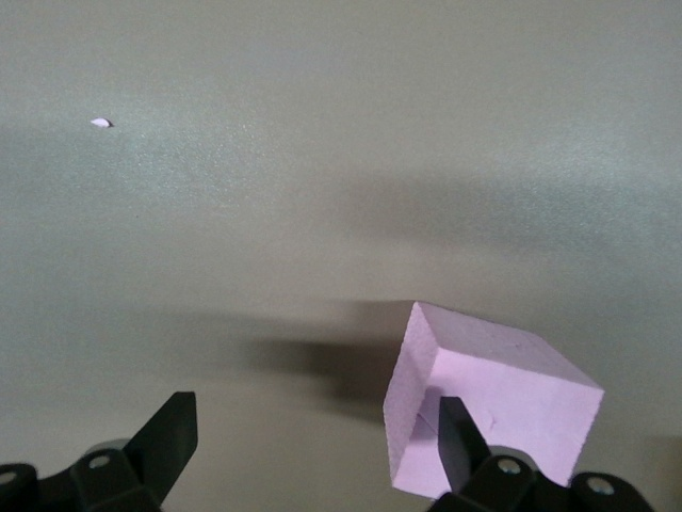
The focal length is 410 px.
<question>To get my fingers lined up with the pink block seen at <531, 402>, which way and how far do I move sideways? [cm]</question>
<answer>7.8 cm to the right</answer>
